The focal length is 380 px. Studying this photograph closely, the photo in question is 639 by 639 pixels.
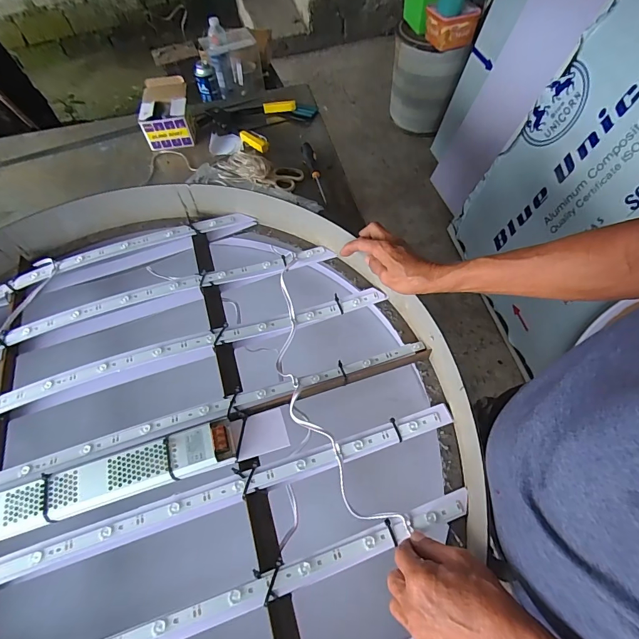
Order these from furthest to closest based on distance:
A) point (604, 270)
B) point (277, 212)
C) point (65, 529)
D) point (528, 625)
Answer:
1. point (277, 212)
2. point (65, 529)
3. point (604, 270)
4. point (528, 625)

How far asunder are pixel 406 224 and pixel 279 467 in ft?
5.205

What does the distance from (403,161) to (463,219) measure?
0.615 m

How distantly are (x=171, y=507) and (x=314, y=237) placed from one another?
0.463 meters

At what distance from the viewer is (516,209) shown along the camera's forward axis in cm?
141.2

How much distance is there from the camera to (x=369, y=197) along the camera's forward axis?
2002 mm

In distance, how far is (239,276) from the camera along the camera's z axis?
0.640m

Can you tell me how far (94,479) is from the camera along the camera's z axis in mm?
453

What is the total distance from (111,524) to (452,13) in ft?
7.142

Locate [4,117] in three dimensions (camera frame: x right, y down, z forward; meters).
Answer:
(-1.293, -0.828, 1.559)

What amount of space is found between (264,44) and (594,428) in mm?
1705

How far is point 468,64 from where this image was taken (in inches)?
67.76

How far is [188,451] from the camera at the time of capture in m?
0.461

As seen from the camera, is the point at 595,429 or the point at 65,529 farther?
the point at 65,529

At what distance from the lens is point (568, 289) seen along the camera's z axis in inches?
16.81

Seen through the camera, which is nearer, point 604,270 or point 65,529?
point 604,270

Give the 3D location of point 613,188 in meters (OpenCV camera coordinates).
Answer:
(0.839, -0.373, 1.086)

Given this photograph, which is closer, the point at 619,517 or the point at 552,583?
the point at 619,517

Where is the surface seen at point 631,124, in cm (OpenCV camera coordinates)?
(85.5, -53.6, 104.4)

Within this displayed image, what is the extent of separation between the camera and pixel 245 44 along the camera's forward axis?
1176mm

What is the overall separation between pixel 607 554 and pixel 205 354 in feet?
1.619

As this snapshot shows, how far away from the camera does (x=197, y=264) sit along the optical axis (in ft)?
2.315

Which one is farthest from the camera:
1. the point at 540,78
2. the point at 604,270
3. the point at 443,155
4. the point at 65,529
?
the point at 443,155
